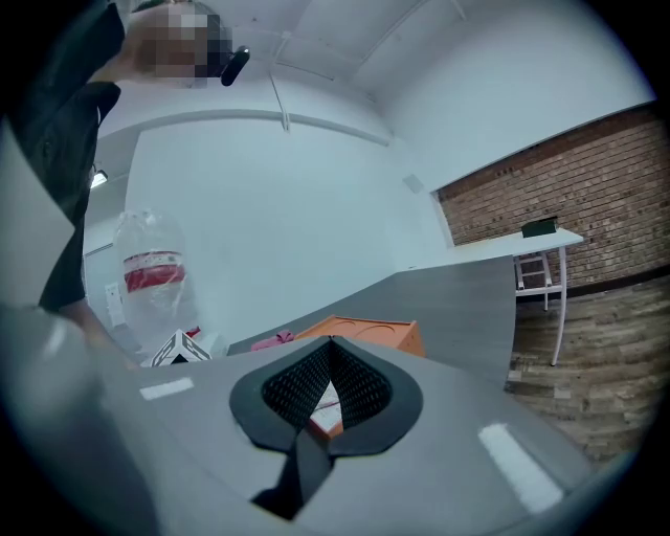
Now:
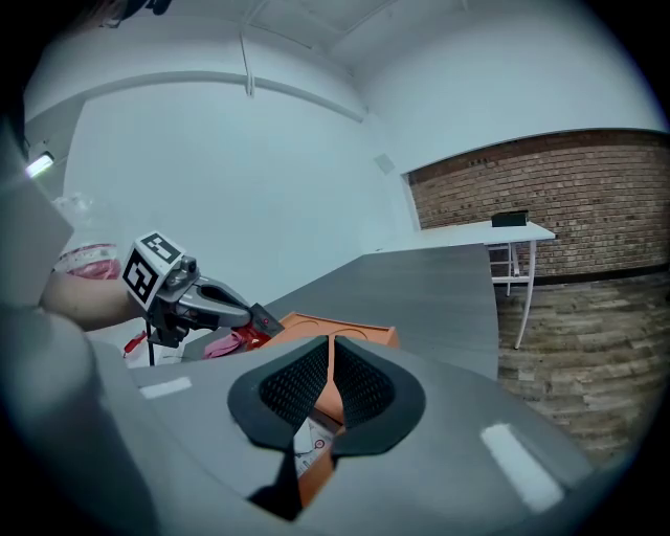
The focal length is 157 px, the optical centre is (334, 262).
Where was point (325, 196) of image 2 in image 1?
[359, 219]
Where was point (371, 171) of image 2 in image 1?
[401, 192]
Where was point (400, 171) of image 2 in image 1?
[429, 189]
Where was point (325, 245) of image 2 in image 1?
[360, 263]
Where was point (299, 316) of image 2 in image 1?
[338, 318]
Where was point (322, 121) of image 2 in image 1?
[353, 150]
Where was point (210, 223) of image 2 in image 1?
[262, 243]
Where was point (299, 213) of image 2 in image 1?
[337, 235]
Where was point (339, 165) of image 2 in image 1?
[371, 190]
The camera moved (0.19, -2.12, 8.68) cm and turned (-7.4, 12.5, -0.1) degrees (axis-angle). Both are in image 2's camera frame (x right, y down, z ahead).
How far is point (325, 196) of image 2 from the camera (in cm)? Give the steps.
In image 1: (359, 219)
Lens distortion: small
With the camera's turn undone = (359, 219) rotated by (7.4, -12.5, 0.1) degrees = (325, 197)
Shift in y = 197 − 196 = 1 px, too small to triangulate
Depth ≈ 96.8 cm
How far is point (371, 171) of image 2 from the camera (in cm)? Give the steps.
In image 1: (401, 192)
Lens distortion: too large to triangulate
Depth ≈ 135.6 cm
